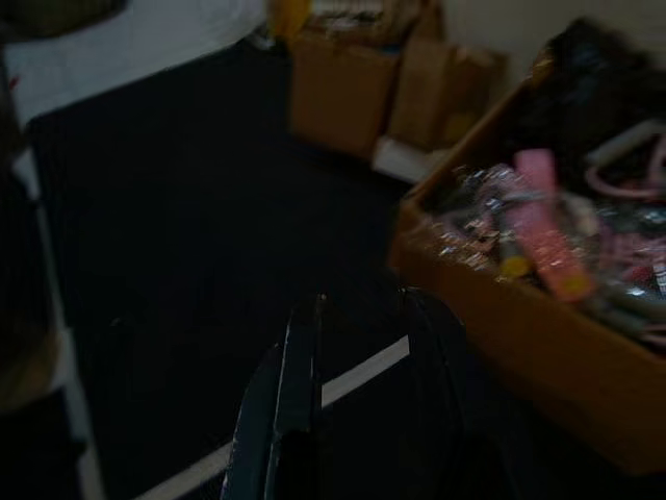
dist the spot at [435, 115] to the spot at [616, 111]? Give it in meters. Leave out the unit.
0.346
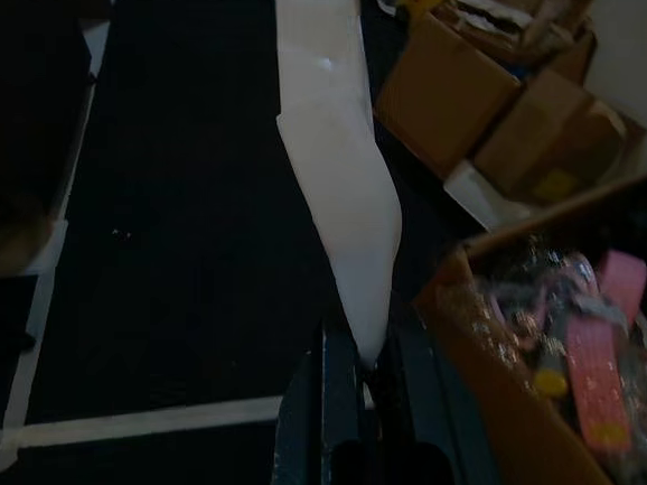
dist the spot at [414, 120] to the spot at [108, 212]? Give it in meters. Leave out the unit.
0.659
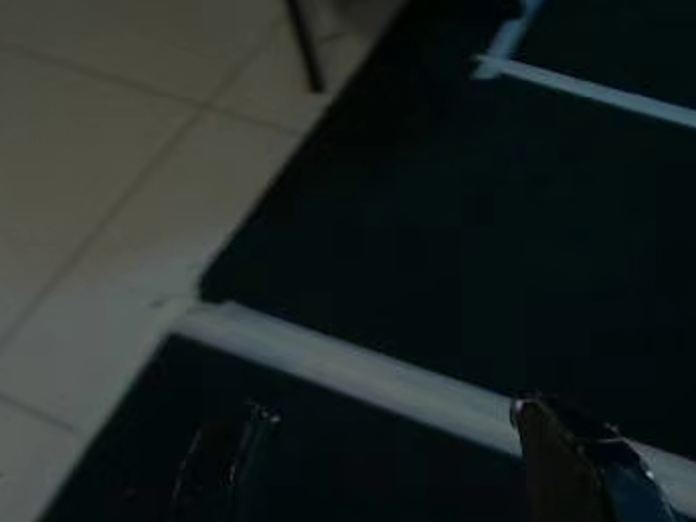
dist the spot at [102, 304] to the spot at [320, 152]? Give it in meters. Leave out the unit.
0.371
